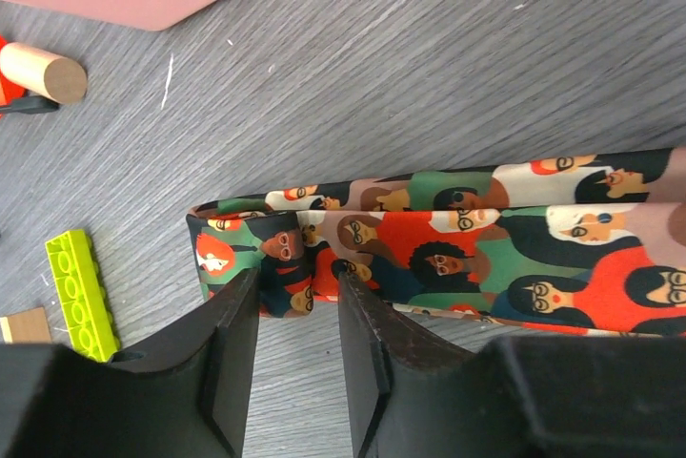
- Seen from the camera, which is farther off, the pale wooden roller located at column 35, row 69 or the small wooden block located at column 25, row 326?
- the small wooden block
